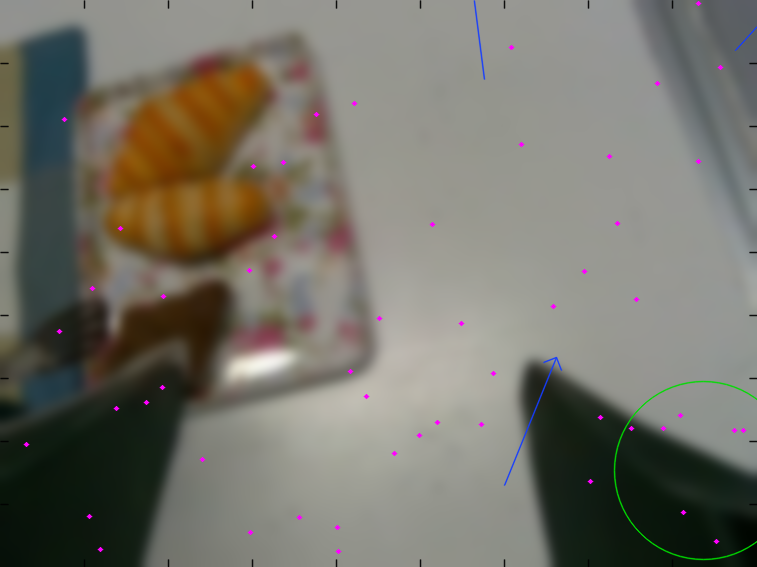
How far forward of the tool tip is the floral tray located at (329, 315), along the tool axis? 21.1 centimeters more.
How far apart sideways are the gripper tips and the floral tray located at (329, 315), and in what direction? Something like 3.1 centimeters left.
